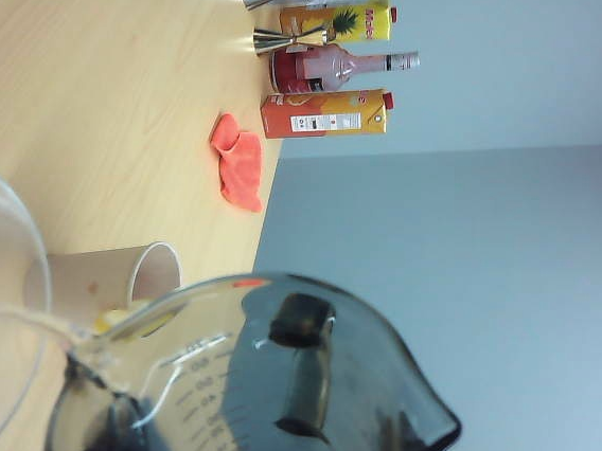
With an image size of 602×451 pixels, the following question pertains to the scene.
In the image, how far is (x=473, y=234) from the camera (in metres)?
2.104

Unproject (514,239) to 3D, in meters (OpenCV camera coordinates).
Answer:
(0.912, 0.061, 2.051)

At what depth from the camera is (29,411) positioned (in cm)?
36.1

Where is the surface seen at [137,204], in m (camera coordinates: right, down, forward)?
(-0.170, -0.021, 0.504)

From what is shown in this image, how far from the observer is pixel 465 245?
2.070 meters

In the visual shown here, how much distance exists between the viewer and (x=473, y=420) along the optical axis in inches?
63.11

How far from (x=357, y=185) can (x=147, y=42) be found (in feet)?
6.412

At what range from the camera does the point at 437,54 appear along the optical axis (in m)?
2.064

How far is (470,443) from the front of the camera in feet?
5.118

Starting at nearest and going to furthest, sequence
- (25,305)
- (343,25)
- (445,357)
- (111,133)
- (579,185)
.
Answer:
(25,305)
(111,133)
(343,25)
(445,357)
(579,185)

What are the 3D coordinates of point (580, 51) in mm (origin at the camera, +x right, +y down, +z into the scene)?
(1133, -707, 1956)

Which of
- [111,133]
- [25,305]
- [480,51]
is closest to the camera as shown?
[25,305]

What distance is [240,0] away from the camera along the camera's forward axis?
2.653 feet

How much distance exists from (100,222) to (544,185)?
2.206m

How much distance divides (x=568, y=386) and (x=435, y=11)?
1.476m

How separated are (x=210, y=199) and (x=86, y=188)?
0.261 metres

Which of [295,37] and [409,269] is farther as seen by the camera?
[409,269]

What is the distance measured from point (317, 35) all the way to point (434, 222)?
1474mm

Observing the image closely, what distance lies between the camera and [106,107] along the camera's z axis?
0.456 meters

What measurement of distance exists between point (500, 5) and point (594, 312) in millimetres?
1216

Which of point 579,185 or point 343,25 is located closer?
point 343,25

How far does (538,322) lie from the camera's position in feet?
5.857

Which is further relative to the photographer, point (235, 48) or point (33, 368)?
point (235, 48)
